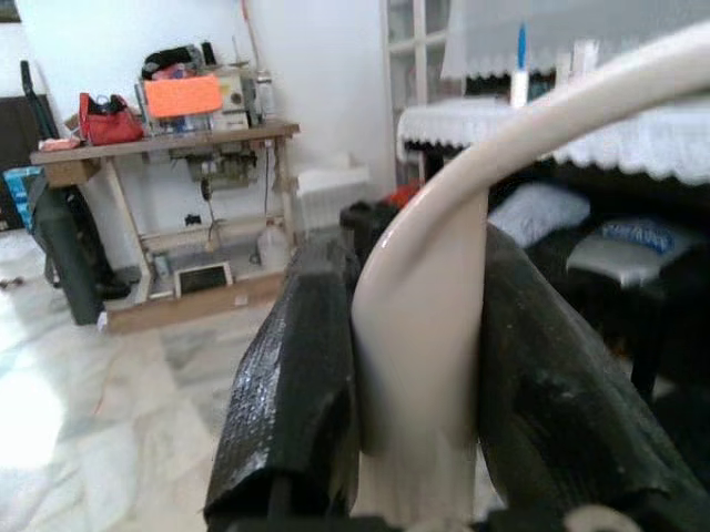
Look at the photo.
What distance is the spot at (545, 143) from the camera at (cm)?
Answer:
The camera is 7.1 cm from the spot at (545, 143).
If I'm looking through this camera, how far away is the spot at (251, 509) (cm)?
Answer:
Its depth is about 7.9 cm.
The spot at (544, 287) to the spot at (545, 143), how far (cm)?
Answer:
Looks like 2.3 cm.
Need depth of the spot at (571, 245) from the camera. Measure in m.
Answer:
It's 1.084 m away.
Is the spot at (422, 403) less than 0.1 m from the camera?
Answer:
yep
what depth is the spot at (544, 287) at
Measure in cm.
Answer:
About 7.2 cm from the camera.
